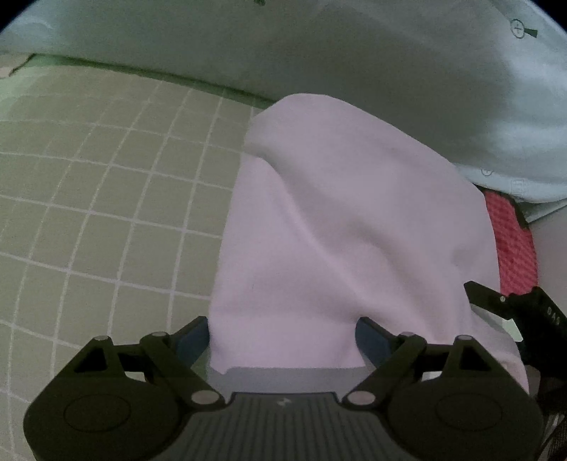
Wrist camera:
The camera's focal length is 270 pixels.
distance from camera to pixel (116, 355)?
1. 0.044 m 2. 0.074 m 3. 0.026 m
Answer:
2
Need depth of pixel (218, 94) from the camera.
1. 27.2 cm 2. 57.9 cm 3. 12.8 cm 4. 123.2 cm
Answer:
1
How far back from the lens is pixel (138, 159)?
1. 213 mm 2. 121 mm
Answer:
1
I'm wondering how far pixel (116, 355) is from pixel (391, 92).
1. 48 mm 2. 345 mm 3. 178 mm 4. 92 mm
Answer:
2
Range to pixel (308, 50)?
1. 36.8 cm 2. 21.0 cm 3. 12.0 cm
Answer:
2
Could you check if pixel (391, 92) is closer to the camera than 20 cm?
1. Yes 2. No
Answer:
2
